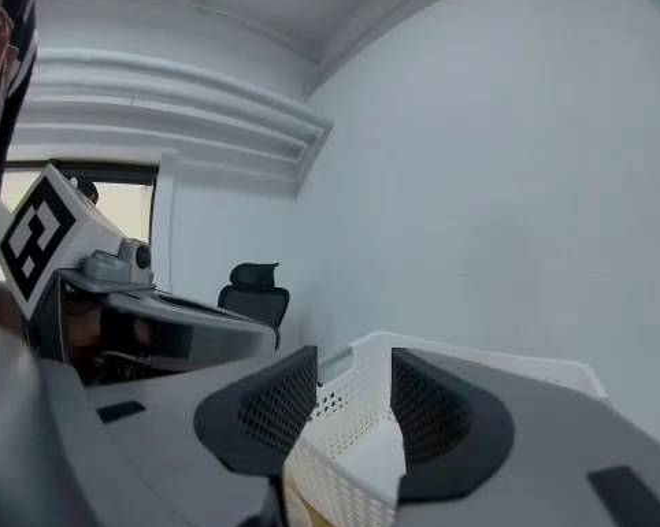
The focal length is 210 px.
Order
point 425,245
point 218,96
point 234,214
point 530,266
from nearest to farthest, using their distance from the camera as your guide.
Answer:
point 530,266 → point 425,245 → point 218,96 → point 234,214

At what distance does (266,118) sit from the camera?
116.0 cm

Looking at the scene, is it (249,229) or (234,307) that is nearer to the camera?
(234,307)

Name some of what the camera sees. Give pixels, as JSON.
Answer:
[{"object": "basket", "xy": [352, 441]}]

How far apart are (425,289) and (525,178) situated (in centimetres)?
56.5

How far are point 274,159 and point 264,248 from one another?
2.336 feet

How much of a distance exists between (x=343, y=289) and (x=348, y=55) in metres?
1.672

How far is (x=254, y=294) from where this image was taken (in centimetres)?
117.5

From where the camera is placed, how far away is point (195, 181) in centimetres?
124.9

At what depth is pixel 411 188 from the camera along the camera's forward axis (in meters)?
0.830

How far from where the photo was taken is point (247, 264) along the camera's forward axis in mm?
1238

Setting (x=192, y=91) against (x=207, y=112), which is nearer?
(x=192, y=91)

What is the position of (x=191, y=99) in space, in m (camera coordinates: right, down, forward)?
(-0.847, -0.928, 0.895)

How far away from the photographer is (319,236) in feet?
4.575

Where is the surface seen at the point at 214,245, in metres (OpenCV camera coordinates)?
(-0.812, -0.113, 1.379)

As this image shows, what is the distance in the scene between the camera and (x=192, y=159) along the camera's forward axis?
3.972 feet

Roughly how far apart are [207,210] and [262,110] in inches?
29.94

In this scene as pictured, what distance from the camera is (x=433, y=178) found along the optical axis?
0.743 meters
